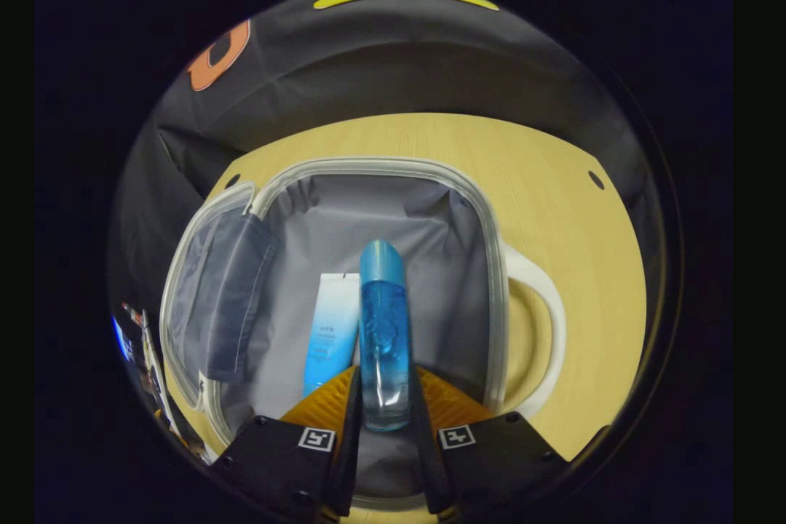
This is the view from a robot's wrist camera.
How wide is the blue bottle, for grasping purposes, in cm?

3 cm

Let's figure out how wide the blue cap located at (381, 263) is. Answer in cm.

3 cm

